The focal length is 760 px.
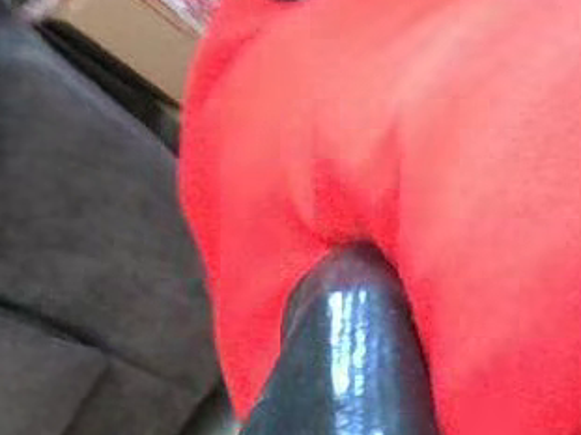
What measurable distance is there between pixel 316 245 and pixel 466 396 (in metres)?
0.042

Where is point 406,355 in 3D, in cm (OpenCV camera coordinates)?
(0.9, 1.1, 5.9)

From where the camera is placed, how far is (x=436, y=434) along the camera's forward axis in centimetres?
5.6

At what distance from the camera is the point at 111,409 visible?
86.9 centimetres

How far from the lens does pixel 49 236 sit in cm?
78.6

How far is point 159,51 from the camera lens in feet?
3.120

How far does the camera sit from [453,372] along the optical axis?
0.185 feet

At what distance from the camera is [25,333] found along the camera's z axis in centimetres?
79.8

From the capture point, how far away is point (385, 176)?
0.230 feet

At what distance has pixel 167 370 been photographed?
2.866ft

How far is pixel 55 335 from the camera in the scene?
32.08 inches

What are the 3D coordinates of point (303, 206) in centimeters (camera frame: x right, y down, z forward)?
(0.2, -0.1, 9.4)

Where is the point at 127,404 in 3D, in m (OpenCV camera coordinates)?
(-0.190, 0.219, 0.875)
